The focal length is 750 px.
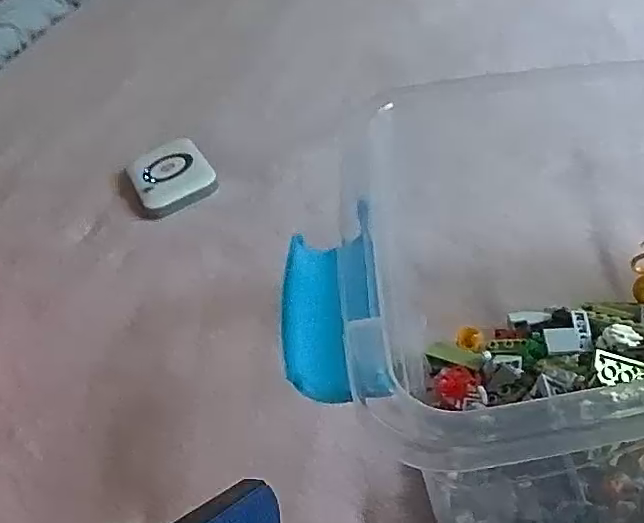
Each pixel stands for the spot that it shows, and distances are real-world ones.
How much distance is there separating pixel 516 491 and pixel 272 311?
0.24 m

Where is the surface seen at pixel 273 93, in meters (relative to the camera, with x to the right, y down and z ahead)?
(-0.049, -0.155, 0.688)

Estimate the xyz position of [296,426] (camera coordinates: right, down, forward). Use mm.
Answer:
(-14, 82, 371)

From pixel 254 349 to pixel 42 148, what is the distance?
43.0cm

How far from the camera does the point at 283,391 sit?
0.39 m

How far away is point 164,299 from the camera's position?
0.48m

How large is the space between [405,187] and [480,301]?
105 mm

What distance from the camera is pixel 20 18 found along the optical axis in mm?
1085

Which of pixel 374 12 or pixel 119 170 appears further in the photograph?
pixel 374 12

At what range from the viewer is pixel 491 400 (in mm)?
342

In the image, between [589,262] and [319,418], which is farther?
[589,262]

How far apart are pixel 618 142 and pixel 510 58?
359mm

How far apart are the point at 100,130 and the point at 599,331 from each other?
0.54 m

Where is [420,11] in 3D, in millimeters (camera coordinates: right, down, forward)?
(99, -277, 793)

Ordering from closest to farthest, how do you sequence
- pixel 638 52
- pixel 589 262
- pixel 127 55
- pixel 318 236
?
1. pixel 589 262
2. pixel 318 236
3. pixel 638 52
4. pixel 127 55

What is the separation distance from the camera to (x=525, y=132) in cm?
32.3

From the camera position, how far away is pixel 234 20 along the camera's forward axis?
0.89 metres

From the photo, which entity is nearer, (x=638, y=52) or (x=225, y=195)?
(x=225, y=195)

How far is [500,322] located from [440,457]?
0.713 feet

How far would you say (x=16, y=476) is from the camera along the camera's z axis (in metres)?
0.39

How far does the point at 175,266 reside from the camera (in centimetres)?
50.1

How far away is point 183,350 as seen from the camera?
43.5 centimetres

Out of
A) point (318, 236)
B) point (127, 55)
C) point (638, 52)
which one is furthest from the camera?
point (127, 55)
